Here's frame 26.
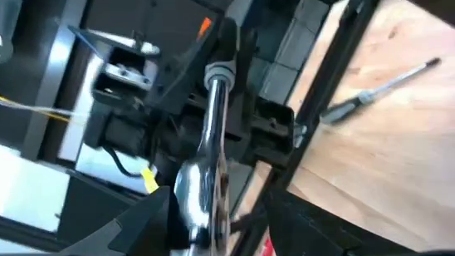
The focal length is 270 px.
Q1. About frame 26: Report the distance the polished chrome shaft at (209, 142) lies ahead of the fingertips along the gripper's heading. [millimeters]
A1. Around 23 millimetres.

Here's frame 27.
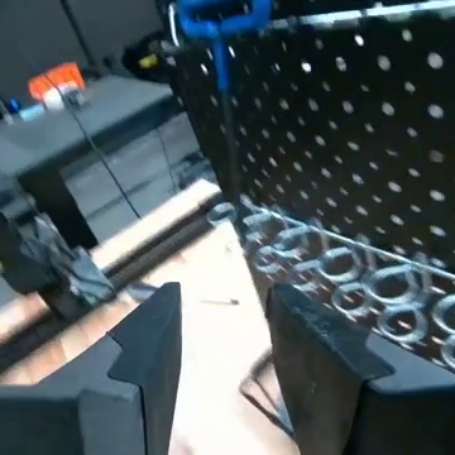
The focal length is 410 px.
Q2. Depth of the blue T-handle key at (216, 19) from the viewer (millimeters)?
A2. Around 252 millimetres.

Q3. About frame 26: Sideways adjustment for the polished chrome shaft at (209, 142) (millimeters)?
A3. Left: 3 millimetres.

